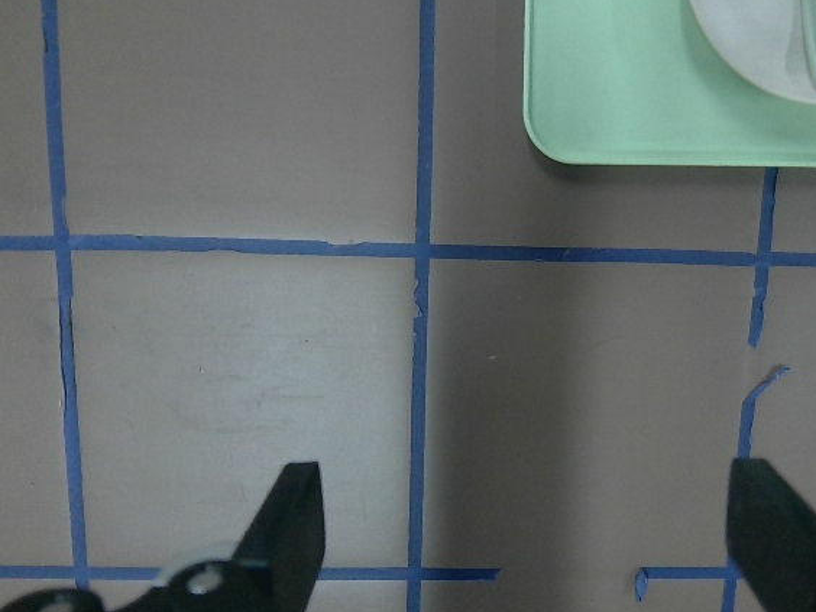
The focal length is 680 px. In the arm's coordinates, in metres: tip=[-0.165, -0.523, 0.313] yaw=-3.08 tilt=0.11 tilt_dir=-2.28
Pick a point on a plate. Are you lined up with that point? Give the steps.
Plate: pixel (747, 9)
Spot straight below the gripper: (468, 314)
Offset right in the picture ≈ 0.184 m
Offset up in the picture ≈ 0.196 m
Picture right, in the arm's axes = (cos(yaw), sin(yaw)) = (cos(-3.08), sin(-3.08)) = (-0.998, -0.062)
Picture up, in the arm's axes = (-sin(yaw), cos(yaw)) = (0.062, -0.998)
Move = offset right * picture right + offset up * picture up = 0.184 * (-0.998, -0.062) + 0.196 * (0.062, -0.998) = (-0.171, -0.207) m
Target = tip + move = (-0.165, -0.523) + (-0.171, -0.207) = (-0.336, -0.730) m
Distance to move = sqrt((-0.171)^2 + (-0.207)^2) = 0.268 m
Lined up (within 0.02 m)? 0.268 >= 0.02, so no
